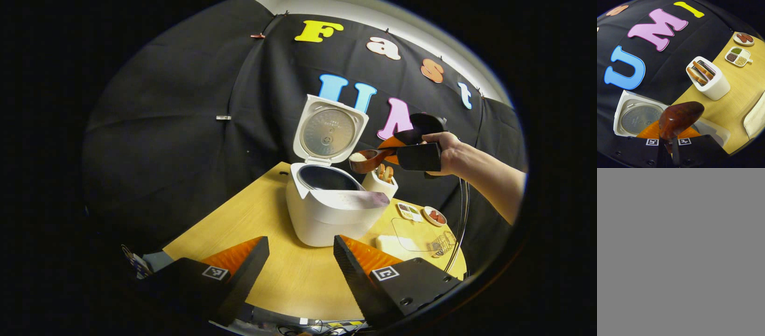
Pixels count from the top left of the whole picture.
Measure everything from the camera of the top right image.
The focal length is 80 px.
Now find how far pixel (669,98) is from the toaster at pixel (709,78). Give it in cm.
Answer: 45.9
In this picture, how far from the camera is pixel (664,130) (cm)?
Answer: 6.9
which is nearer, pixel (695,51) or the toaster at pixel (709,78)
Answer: toaster at pixel (709,78)
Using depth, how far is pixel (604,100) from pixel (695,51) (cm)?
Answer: 93.9
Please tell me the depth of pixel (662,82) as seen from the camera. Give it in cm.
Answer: 55.6
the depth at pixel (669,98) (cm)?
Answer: 65.4
